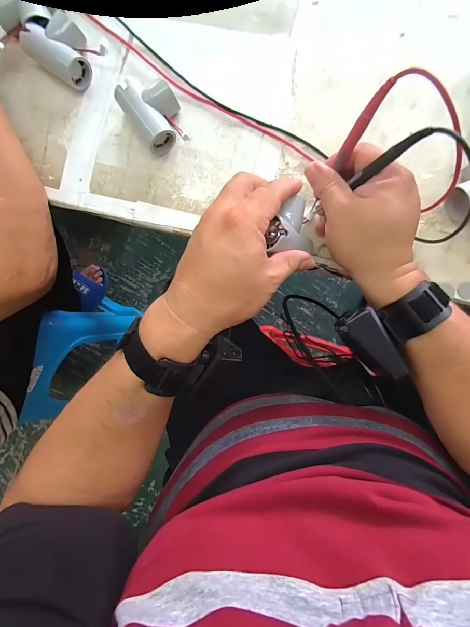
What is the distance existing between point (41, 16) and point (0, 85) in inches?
3.65

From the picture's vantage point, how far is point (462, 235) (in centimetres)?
31.1

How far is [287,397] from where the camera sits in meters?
0.337

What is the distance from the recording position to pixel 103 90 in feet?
1.178

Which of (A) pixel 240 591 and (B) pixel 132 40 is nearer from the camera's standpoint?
(A) pixel 240 591

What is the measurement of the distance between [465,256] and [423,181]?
0.295ft

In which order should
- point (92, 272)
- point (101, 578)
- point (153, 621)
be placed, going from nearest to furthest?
point (153, 621) < point (101, 578) < point (92, 272)

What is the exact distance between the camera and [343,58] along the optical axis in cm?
33.3

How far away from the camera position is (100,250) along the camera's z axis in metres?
1.142

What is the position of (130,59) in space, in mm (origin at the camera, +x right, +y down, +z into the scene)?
(-123, -300, 356)

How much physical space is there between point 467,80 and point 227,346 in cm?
37.7

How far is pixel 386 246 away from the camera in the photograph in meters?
0.247

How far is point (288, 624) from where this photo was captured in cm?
15.8

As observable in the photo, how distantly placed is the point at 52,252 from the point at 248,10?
35.9 centimetres

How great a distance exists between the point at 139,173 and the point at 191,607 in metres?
0.386

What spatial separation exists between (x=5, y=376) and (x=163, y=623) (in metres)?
0.553

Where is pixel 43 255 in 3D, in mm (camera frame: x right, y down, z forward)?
(-218, -66, 343)

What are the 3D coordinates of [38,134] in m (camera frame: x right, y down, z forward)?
(-0.238, -0.216, 0.364)

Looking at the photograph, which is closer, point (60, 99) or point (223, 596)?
point (223, 596)

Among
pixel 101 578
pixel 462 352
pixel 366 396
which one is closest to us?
pixel 101 578

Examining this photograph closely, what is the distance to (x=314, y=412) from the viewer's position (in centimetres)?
30.5

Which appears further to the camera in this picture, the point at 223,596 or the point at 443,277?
the point at 443,277

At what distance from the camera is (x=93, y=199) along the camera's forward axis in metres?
0.357
